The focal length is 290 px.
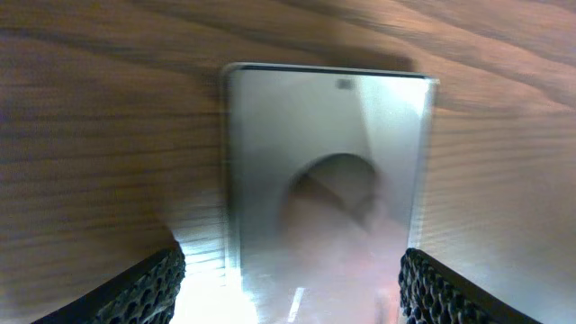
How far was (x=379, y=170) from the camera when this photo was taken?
0.119 meters

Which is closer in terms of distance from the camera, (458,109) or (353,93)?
(353,93)

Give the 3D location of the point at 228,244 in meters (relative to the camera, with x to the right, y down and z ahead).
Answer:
(-0.021, 0.028, 0.100)

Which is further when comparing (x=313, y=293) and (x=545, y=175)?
(x=545, y=175)

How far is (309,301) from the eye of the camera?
12.0 centimetres

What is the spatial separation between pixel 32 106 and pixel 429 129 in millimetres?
135

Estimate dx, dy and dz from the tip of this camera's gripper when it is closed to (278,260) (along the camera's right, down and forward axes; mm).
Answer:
(-3, 3, 14)

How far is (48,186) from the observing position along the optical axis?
76 millimetres

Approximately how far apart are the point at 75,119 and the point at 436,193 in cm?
14.2

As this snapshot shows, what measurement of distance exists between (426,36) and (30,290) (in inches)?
6.08

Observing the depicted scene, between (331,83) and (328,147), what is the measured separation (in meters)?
0.023

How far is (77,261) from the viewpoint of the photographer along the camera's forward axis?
0.083 metres

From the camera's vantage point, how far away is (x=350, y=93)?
0.346ft

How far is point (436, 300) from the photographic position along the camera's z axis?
7.7 centimetres

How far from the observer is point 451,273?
0.249 feet

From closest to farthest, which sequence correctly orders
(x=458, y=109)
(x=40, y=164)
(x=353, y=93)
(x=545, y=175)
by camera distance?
(x=40, y=164) → (x=353, y=93) → (x=458, y=109) → (x=545, y=175)

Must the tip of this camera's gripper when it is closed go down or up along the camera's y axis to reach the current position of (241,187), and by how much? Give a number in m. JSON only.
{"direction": "up", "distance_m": 0.025}

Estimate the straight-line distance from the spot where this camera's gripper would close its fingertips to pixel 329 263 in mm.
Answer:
31

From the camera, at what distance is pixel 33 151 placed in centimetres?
7.3

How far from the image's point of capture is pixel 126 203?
85 mm

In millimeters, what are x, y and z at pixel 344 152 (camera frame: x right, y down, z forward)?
(20, -4, 110)

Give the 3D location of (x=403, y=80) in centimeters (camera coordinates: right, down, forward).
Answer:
(4.4, -3.2, 11.4)

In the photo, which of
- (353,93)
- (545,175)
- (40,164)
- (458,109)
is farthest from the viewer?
(545,175)

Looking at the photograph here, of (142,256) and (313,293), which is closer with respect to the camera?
(142,256)

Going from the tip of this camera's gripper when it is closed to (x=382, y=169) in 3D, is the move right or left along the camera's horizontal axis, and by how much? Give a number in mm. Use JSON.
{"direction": "right", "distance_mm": 39}

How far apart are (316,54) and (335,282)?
0.091 meters
